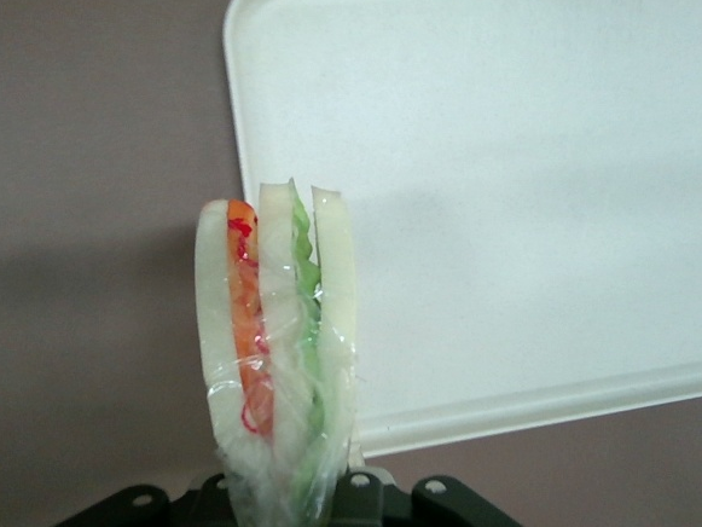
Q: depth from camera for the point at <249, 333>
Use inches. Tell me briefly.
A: The z-distance from the camera to the point at <249, 333> is 4.9in.
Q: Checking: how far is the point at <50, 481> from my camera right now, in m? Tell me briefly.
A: Along the camera's viewing axis, the point at <50, 481> is 0.269m out.
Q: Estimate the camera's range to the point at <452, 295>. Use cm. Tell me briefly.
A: The point at <452, 295> sits 28.5cm from the camera.
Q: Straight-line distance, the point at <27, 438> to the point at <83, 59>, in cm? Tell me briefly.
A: A straight line from the point at <27, 438> to the point at <83, 59> would be 20.8cm long.
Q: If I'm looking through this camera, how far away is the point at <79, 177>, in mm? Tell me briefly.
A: From where the picture was taken, the point at <79, 177> is about 247mm away.
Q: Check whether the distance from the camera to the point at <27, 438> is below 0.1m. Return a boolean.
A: false
